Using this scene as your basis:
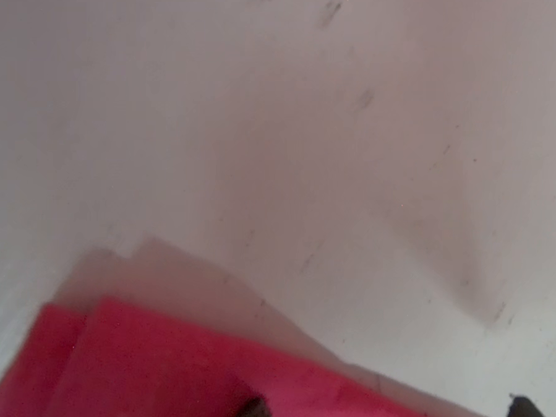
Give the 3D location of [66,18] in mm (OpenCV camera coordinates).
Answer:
(-37, -33, 86)

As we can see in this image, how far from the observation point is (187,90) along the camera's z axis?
9.0 cm

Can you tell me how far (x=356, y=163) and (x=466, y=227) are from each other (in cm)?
3.3

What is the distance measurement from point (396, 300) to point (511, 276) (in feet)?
0.11

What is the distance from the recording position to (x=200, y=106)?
9.0cm

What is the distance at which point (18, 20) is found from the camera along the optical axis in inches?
3.40

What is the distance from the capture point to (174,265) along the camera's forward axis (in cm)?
9.7

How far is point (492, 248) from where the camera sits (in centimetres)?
10.0

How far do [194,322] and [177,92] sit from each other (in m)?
0.05

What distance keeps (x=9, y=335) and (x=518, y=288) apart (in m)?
0.12

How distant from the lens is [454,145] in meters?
0.09

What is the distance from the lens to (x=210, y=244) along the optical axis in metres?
0.10

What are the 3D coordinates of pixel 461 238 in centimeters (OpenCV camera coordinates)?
(4.7, 0.7, 9.9)

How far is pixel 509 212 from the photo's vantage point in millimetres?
98

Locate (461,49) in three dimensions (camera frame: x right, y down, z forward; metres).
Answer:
(0.043, -0.035, 0.089)

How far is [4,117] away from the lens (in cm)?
9.0

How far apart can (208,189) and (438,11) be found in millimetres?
63

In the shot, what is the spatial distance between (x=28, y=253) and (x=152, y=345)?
28 millimetres
